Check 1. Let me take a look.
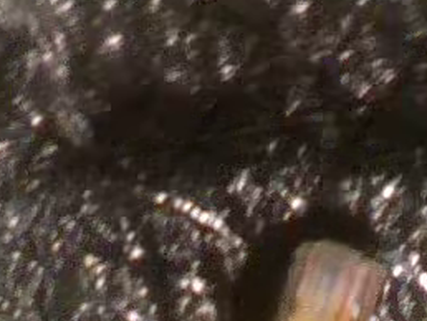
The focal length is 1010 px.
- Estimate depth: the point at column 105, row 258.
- 5.5 inches.
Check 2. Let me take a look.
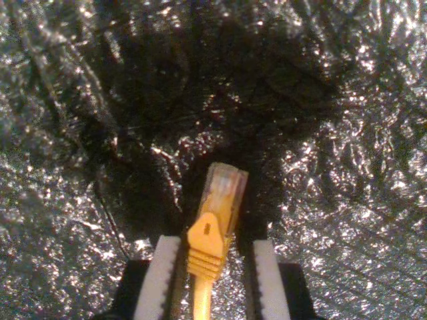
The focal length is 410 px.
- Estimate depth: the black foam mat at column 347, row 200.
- 5.6 inches.
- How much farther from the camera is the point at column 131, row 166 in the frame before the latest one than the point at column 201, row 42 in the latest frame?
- 1.1 inches.
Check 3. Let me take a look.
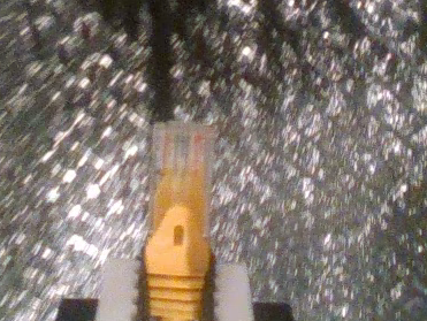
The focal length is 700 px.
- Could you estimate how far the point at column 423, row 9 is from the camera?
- 7.5 inches.
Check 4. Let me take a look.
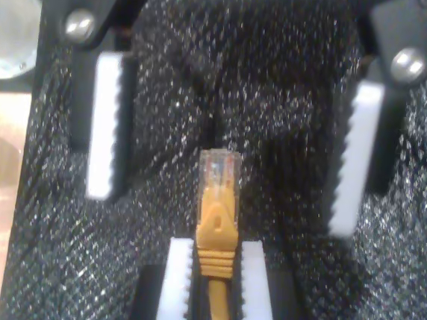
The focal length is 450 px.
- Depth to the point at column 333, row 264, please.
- 14.4 inches.
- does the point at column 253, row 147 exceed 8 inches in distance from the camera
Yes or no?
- Yes.
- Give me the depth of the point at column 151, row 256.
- 15.6 inches.
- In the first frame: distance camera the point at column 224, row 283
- 5.6 inches.
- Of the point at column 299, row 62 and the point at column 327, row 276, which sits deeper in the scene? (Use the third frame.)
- The point at column 327, row 276.
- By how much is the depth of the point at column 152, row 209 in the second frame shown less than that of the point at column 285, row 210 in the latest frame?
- 9.6 inches.
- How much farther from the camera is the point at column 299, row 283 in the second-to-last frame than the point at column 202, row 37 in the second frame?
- 5.2 inches.
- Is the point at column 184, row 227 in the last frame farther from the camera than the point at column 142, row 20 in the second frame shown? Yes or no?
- Yes.
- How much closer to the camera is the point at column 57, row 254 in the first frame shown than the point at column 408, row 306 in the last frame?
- 8.2 inches.
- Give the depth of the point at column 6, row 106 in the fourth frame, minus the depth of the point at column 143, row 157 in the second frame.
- 17.2 inches.
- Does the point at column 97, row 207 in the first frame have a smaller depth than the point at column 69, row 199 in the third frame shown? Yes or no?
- Yes.
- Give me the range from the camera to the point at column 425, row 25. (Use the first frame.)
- 5.0 inches.
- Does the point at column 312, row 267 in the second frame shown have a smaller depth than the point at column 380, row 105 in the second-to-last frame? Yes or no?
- Yes.
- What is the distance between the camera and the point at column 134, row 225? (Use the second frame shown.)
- 5.4 inches.
